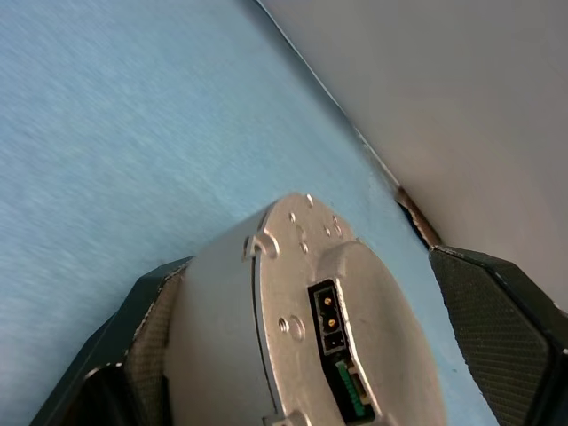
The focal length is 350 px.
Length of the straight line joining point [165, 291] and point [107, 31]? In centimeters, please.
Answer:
It comes to 11.7 centimetres.
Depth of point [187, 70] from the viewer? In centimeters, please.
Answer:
About 17.3 centimetres.
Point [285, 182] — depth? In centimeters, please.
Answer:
Approximately 20.2 centimetres.
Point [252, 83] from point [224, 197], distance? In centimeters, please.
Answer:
Close to 11.4 centimetres.
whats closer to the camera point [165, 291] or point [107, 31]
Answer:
Pretty sure it's point [165, 291].
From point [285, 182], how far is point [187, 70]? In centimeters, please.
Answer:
Estimated: 7.8 centimetres.
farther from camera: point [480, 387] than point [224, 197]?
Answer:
No.
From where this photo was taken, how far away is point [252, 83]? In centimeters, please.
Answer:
Maybe 23.1 centimetres.
